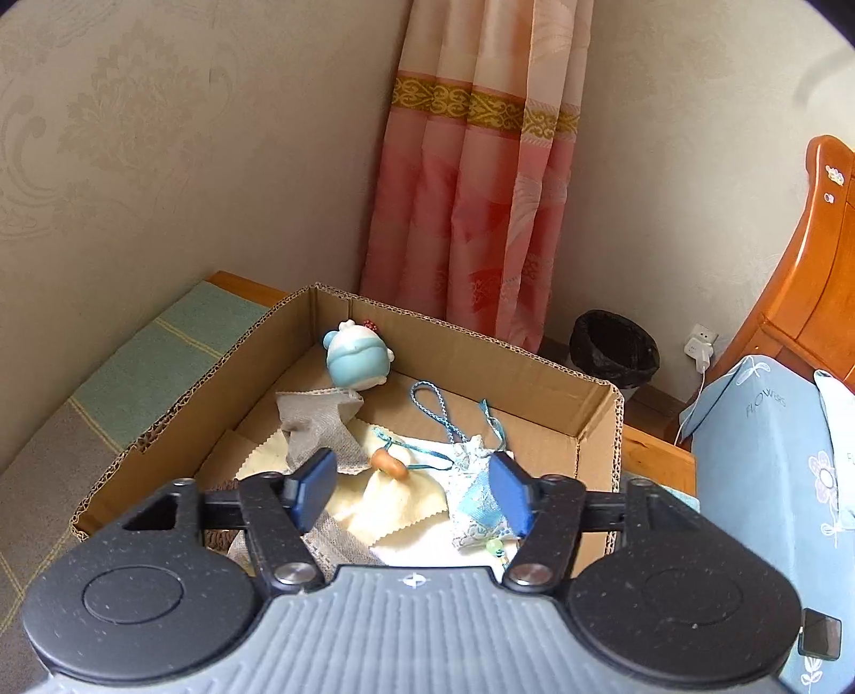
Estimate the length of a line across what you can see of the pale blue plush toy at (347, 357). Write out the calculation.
Actual span ≈ 4.6 cm
Edge pixels: (326, 365), (385, 344)
Apparent span = √((385 - 326)² + (365 - 344)²) = 63 px
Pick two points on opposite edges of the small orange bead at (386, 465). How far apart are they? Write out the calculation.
Actual span ≈ 2.6 cm
Edge pixels: (372, 454), (406, 480)
Apparent span = √((406 - 372)² + (480 - 454)²) = 43 px
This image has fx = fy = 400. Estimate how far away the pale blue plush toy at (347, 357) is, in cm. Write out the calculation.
Depth = focal length · actual span / apparent span = 400 · 4.6 / 63 = 29.2 cm
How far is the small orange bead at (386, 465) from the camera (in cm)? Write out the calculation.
Depth = focal length · actual span / apparent span = 400 · 2.6 / 43 = 24.2 cm
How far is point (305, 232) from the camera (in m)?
0.57
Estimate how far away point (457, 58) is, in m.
0.49
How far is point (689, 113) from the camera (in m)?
0.63
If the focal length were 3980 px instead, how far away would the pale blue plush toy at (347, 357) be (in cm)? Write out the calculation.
Depth = focal length · actual span / apparent span = 3980 · 4.6 / 63 = 290.6 cm
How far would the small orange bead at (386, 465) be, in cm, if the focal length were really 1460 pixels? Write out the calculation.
Depth = focal length · actual span / apparent span = 1460 · 2.6 / 43 = 88.3 cm
